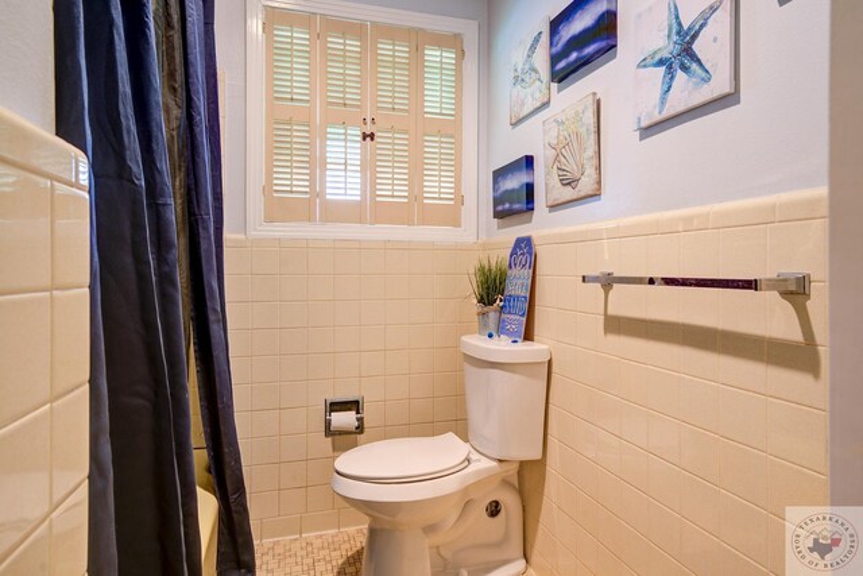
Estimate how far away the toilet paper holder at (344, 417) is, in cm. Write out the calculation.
Edge pixels: (343, 398), (343, 435)
Physical span ≈ 16.2 cm
Apparent span = 435 - 398 = 37 px
Focal length ≈ 440 px
Depth = focal length * physical span / apparent span = 440 * 16.2 / 37 = 192.6 cm
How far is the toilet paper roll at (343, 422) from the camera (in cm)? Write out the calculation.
Edge pixels: (329, 421), (358, 421)
Physical span ≈ 12.1 cm
Apparent span = 358 - 329 = 29 px
Depth = focal length * physical span / apparent span = 440 * 12.1 / 29 = 183.6 cm
